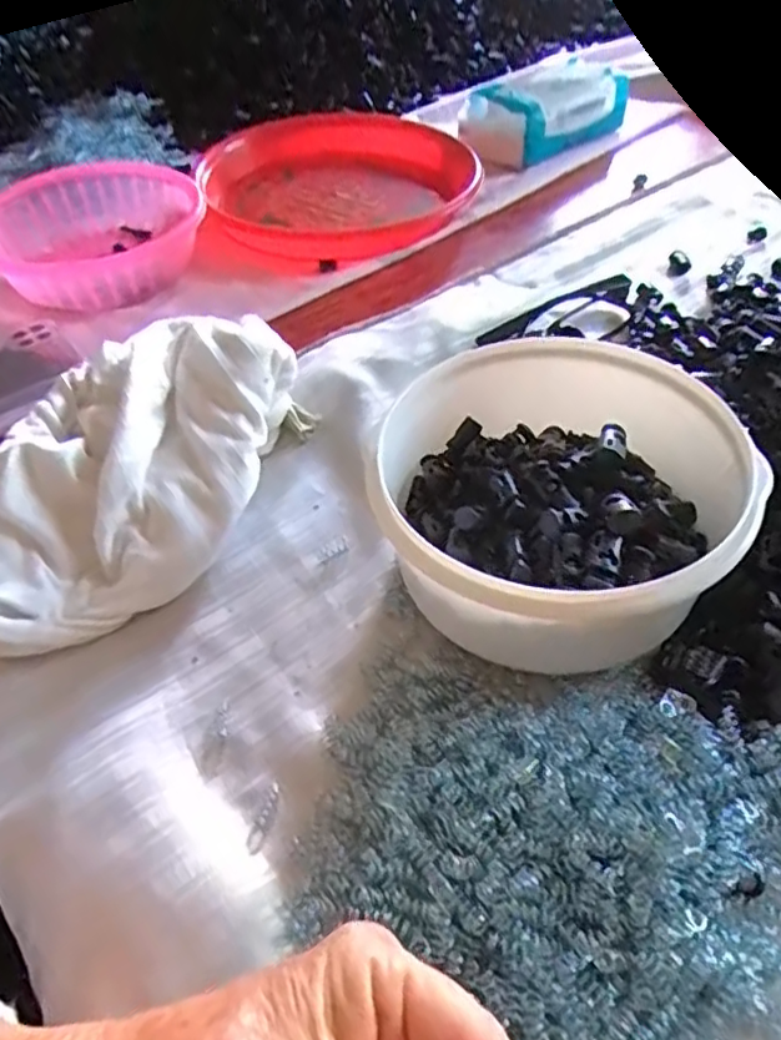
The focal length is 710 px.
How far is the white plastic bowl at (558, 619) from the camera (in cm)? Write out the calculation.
Endpoints: (366, 491), (772, 491)
True size ≈ 18.9 cm
Size in pixels = 772 - 366 = 406 px
Distance = focal length · true size / size in pixels = 710 · 18.9 / 406 = 33.1 cm
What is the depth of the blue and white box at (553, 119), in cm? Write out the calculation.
Endpoints: (458, 136), (628, 81)
True size ≈ 17.6 cm
Size in pixels = √((628 - 458)² + (136 - 81)²) = 179 px
Distance = focal length · true size / size in pixels = 710 · 17.6 / 179 = 69.8 cm
